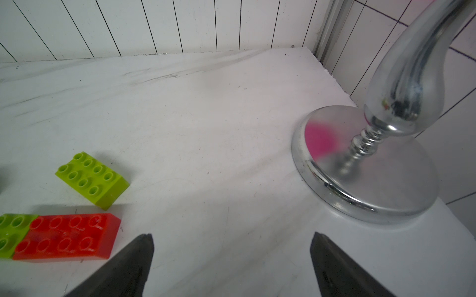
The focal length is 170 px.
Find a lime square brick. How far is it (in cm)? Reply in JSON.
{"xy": [85, 173], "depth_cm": 17.3}
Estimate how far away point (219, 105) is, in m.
0.272
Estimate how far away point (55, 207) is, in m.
0.172
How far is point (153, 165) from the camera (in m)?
0.203
